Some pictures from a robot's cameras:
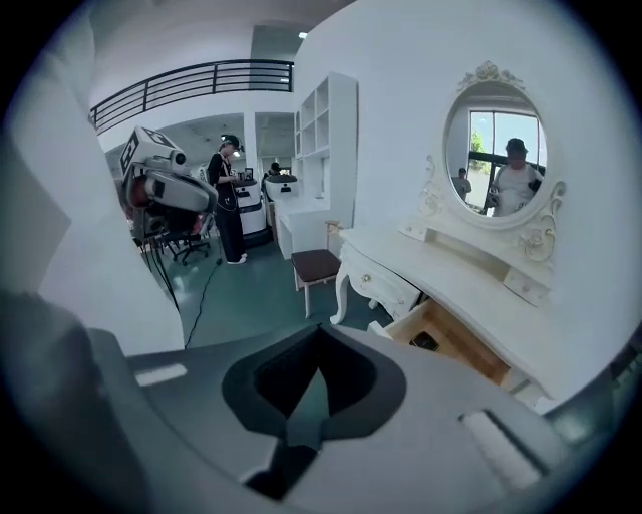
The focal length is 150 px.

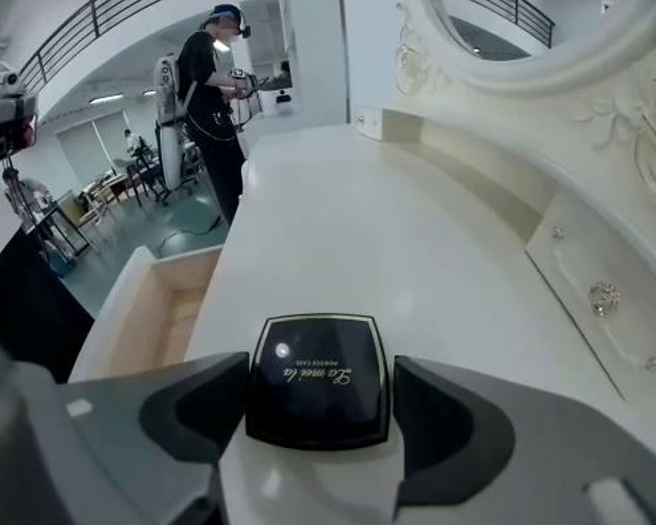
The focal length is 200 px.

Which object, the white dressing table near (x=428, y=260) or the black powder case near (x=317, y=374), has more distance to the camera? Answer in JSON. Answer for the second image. {"answer": "white dressing table"}
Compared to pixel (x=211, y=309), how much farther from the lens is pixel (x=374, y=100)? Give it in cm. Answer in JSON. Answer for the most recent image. {"answer_cm": 43.1}
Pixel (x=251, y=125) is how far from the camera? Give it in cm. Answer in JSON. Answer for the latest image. {"answer_cm": 90.9}
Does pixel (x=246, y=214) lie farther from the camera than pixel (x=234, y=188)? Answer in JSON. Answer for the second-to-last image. {"answer": true}
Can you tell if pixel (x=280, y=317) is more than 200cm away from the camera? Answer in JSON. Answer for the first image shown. {"answer": false}
